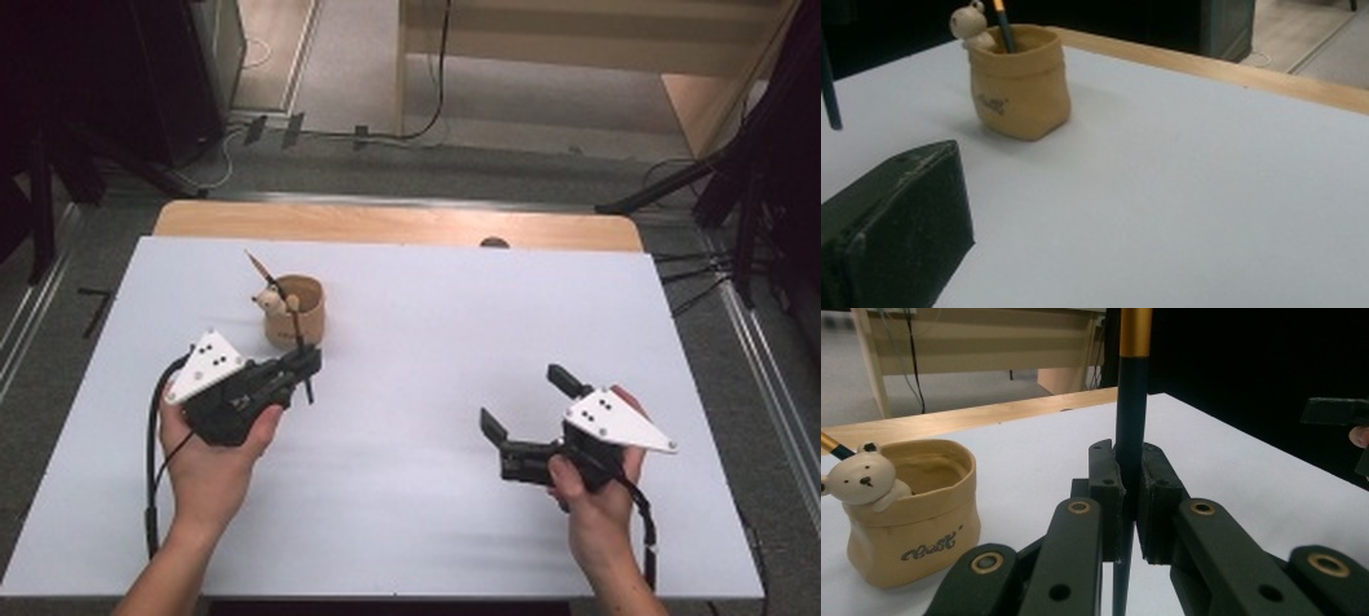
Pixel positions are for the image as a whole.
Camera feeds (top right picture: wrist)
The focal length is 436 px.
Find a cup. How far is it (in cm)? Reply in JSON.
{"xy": [1021, 80], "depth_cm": 33.5}
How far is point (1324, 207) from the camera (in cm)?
28.5
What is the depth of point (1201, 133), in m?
0.369
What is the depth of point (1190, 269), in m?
0.246
